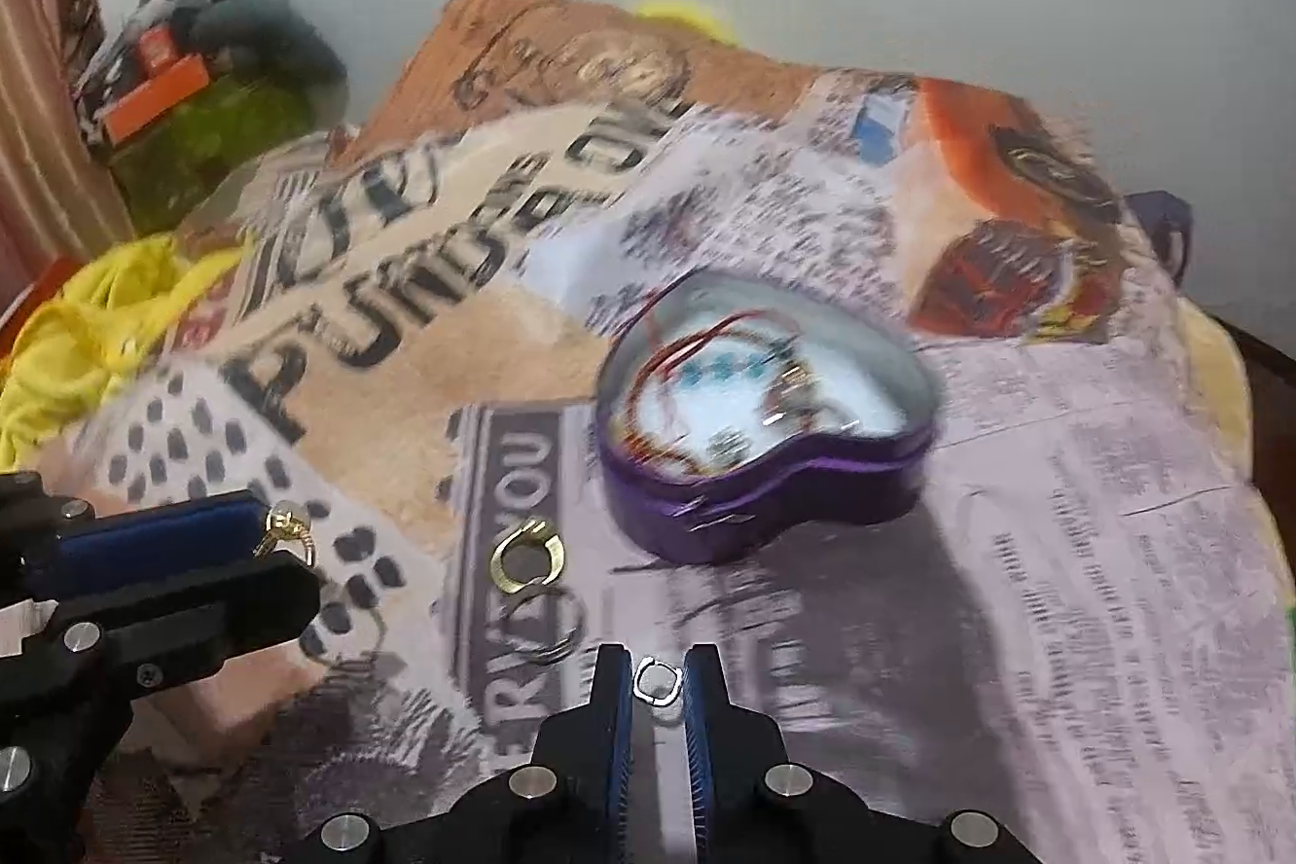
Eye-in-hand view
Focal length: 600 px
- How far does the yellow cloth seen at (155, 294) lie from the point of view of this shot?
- 435mm
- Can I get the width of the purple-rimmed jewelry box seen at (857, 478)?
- 95mm
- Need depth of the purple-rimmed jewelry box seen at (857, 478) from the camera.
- 154mm
